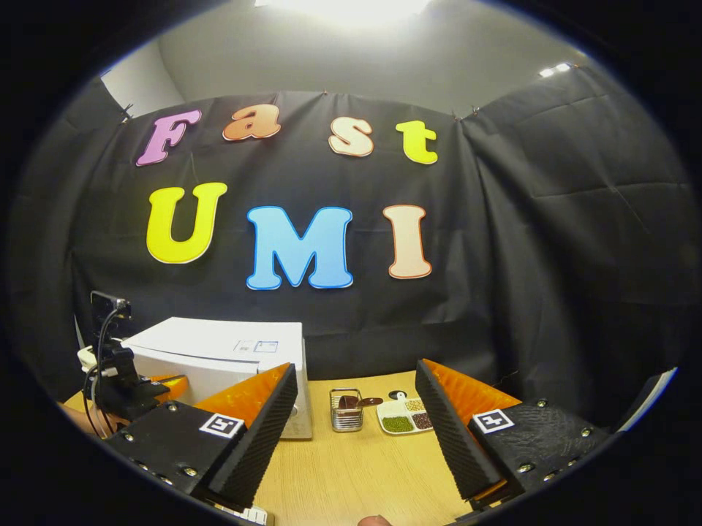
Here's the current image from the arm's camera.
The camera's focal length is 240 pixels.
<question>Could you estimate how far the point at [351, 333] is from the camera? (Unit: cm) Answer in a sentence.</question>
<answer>The camera is separated from the point at [351, 333] by 75.1cm.</answer>
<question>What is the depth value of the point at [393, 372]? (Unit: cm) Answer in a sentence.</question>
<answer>The camera is separated from the point at [393, 372] by 76.4cm.</answer>
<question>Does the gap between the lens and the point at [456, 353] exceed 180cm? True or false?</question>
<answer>false</answer>
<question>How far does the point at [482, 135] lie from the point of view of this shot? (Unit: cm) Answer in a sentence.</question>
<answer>The estimated depth of the point at [482, 135] from the camera is 83.5cm.</answer>
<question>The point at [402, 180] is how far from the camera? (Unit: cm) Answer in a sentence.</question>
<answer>In this image, the depth of the point at [402, 180] is roughly 85.8cm.</answer>
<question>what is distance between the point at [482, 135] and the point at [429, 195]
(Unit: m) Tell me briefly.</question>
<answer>Straight-line distance, the point at [482, 135] to the point at [429, 195]: 0.491m.</answer>
